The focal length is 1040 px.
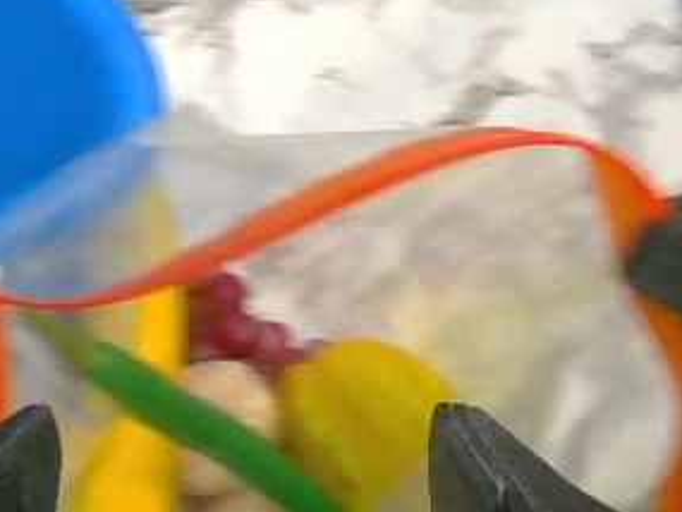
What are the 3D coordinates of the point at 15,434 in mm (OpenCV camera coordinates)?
(-40, 22, 124)

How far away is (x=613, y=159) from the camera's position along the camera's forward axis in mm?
184

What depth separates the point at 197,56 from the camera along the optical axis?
47.2cm

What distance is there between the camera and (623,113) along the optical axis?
23.00 inches

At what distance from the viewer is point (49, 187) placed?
0.29 m

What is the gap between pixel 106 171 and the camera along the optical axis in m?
0.29

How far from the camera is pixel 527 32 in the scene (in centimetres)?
57.0

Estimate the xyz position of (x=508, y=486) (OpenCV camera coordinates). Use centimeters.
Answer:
(1.7, 2.4, 10.8)

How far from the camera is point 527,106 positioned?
0.55 meters

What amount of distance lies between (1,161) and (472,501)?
1.006 ft

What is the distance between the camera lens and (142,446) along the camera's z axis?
0.31m

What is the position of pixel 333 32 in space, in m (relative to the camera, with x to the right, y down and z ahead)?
(-0.004, -0.108, 0.511)

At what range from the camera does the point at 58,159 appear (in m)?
0.34
